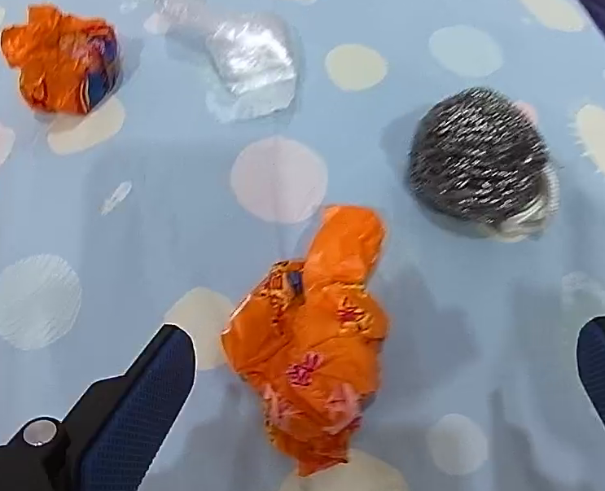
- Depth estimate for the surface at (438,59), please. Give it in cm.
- 26.7 centimetres
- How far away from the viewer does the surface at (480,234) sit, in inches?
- 8.5 inches
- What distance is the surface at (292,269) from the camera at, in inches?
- 7.8 inches
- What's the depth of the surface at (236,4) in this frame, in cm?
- 29.0 centimetres
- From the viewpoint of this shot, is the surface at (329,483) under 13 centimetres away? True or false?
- false
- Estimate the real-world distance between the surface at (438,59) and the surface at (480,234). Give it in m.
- 0.116 metres
